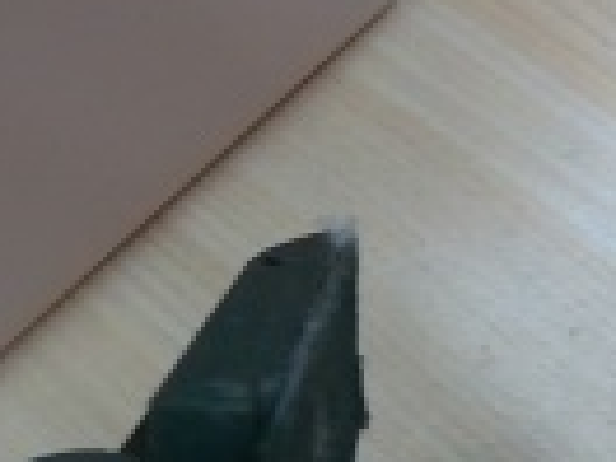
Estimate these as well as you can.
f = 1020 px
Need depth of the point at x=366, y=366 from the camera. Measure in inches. Roughly 5.8 inches from the viewpoint.
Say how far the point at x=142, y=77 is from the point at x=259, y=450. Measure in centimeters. It comes to 8.1 centimeters.
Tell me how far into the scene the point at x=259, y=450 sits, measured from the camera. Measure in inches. Looks like 2.8 inches.
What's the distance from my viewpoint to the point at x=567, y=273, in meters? The camera is 0.149 meters from the point at x=567, y=273.
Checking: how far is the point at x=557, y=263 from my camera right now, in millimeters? The camera is 150 millimeters from the point at x=557, y=263.
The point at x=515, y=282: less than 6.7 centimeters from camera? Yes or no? No.
